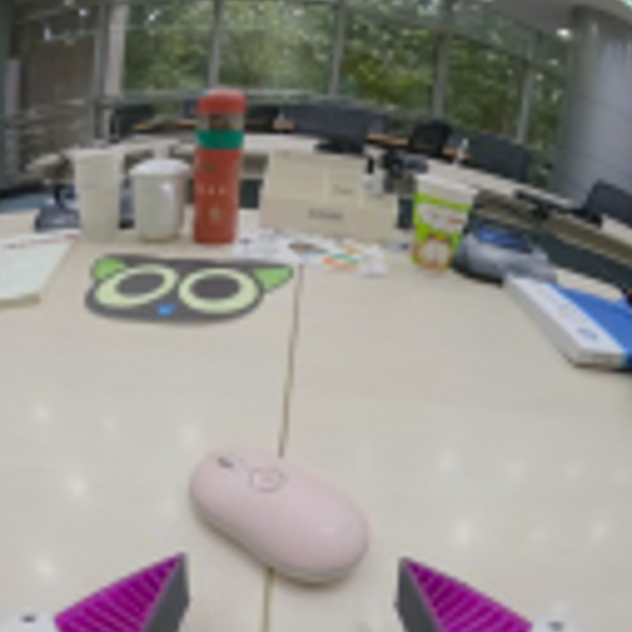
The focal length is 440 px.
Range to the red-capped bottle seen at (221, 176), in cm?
roughly 55.6 centimetres
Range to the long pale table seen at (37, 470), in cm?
roughly 22.5 centimetres
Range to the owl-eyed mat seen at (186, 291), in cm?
roughly 46.2 centimetres
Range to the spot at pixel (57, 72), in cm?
roughly 386.3 centimetres
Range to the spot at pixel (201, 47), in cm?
roughly 415.8 centimetres
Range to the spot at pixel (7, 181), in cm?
roughly 413.0 centimetres
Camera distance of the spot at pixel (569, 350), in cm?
roughly 45.3 centimetres
